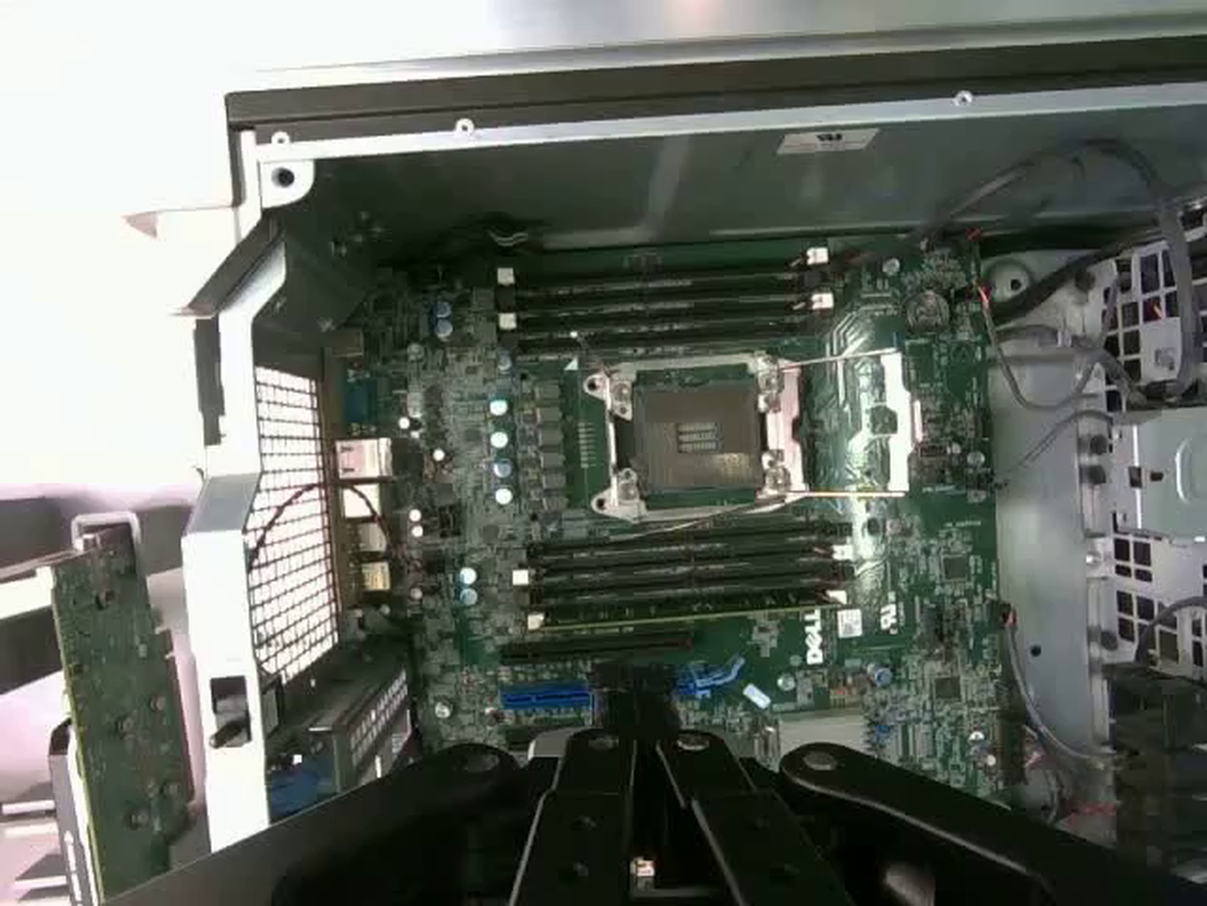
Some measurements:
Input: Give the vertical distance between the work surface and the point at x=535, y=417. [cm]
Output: 1.8 centimetres
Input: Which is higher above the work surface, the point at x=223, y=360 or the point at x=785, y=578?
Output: the point at x=223, y=360
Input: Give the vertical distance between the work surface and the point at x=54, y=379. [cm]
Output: 0.0 centimetres
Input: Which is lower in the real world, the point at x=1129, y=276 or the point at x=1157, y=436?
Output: the point at x=1129, y=276
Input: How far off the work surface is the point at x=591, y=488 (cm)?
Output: 1.7 centimetres
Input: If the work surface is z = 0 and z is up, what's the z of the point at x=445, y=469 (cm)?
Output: 1.8 centimetres
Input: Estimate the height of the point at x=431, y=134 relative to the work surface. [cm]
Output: 16.6 centimetres
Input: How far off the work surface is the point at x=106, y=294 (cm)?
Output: 0.0 centimetres
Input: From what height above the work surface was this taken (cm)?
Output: 36.8 centimetres
